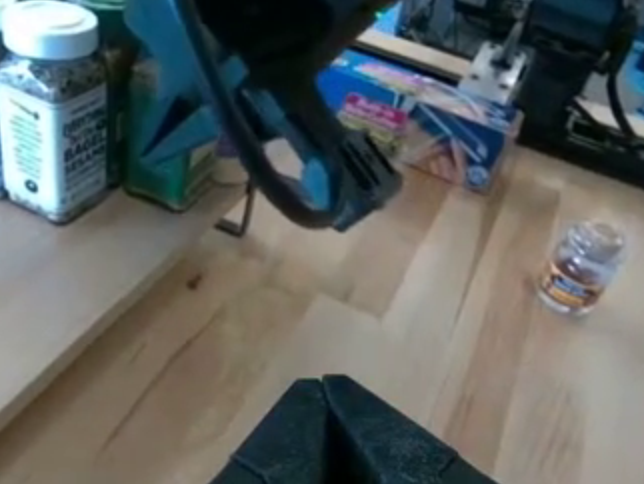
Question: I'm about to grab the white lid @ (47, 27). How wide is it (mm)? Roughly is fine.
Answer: 42 mm

